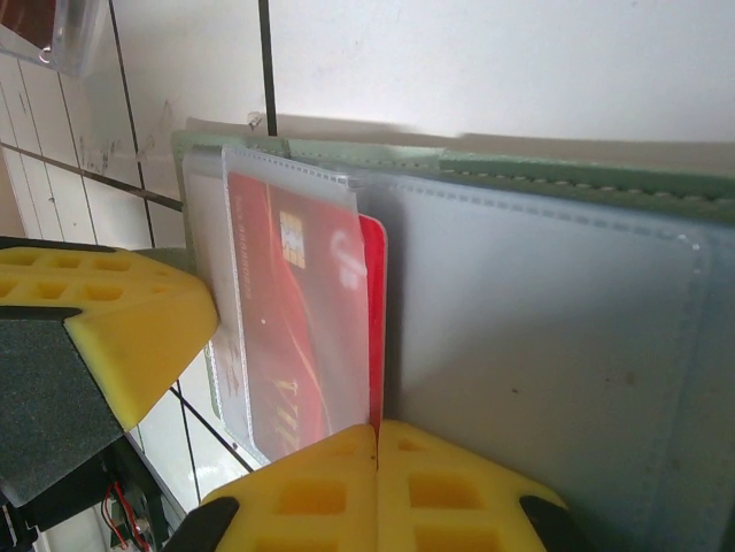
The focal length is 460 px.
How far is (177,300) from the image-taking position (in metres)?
0.125

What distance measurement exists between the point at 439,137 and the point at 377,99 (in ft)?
0.051

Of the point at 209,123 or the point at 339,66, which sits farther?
the point at 209,123

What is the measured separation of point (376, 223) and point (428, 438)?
0.039 meters

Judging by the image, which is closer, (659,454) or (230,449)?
(659,454)

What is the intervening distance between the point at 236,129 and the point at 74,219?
237 mm

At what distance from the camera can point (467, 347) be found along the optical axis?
7.4cm

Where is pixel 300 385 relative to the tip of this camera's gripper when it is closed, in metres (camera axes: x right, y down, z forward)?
(-0.019, -0.008, 0.020)

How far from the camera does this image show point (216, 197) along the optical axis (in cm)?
12.2

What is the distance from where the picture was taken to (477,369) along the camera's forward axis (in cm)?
7.4

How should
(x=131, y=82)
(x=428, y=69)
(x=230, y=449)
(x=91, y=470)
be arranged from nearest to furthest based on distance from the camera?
(x=428, y=69) < (x=131, y=82) < (x=230, y=449) < (x=91, y=470)

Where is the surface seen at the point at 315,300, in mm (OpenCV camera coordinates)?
(-11, 4, 97)

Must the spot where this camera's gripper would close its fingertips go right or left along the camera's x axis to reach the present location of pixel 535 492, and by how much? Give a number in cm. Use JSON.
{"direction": "right", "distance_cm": 2.2}

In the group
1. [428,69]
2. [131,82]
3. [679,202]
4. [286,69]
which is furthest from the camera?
[131,82]

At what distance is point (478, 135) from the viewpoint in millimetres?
69

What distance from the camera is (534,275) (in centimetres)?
6.3

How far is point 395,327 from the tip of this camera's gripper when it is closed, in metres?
0.028

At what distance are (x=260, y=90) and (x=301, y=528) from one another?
9.4cm

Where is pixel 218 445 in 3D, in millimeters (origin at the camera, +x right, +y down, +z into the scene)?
(-65, 72, 197)

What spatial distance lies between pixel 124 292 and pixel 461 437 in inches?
3.76

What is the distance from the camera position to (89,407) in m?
0.112

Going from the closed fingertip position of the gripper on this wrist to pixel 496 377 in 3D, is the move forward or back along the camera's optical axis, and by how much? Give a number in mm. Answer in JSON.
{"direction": "back", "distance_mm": 22}

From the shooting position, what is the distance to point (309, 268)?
0.314 ft

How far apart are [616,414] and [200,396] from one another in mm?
178

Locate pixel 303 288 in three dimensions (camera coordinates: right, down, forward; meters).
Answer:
(-0.014, 0.002, 0.100)

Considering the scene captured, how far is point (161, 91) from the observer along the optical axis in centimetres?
14.8

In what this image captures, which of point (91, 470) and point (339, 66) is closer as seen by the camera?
point (339, 66)
